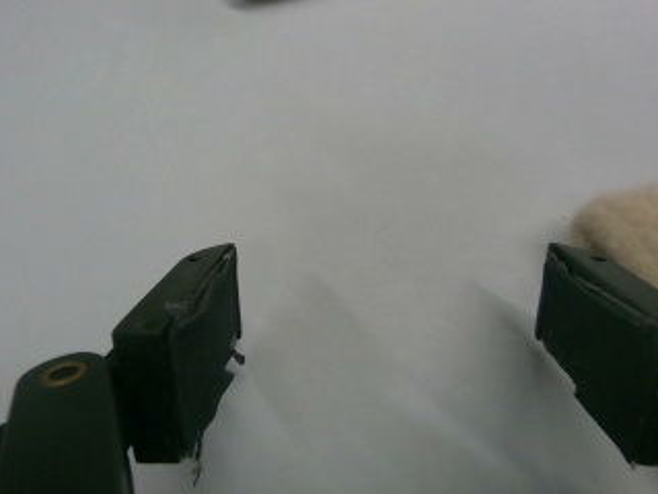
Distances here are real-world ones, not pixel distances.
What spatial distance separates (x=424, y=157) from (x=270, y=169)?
4.9 centimetres

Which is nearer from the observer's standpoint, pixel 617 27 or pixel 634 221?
pixel 634 221

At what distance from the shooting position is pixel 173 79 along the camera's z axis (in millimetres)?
168

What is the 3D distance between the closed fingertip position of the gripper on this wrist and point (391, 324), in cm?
1.4

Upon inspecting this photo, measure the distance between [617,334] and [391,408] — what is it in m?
0.054

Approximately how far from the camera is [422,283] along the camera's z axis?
0.390 ft

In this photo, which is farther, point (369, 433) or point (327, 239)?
point (327, 239)

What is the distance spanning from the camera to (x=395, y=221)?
0.426 feet

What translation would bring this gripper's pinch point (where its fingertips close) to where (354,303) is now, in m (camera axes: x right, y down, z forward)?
(-0.008, 0.008, 0.006)

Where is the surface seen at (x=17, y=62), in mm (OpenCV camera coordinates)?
(-122, -72, 180)

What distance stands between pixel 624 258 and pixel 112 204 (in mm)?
140

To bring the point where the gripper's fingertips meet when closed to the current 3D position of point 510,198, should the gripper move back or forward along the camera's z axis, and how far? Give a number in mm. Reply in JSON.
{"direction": "forward", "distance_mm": 19}

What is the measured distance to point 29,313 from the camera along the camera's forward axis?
122mm

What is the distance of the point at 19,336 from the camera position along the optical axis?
119 mm

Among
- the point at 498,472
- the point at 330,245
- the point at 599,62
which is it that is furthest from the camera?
the point at 599,62

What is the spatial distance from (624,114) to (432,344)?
10.8 cm

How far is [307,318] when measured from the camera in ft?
0.382

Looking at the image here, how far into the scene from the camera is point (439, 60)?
0.541 feet

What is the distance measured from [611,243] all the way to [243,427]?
9.5 centimetres

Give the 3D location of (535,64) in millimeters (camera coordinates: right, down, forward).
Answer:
(77, -67, 161)

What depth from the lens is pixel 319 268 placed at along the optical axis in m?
0.124

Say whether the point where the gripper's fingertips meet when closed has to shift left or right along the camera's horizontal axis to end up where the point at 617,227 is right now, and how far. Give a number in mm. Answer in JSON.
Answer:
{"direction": "right", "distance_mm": 52}

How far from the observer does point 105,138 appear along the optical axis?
15.4cm

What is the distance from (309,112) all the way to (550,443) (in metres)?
0.121

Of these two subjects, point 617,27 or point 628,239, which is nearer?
point 628,239

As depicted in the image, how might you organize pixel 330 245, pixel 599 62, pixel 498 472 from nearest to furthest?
pixel 498 472, pixel 330 245, pixel 599 62

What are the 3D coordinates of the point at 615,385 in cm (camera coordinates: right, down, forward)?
(4.4, 2.2, 6.7)
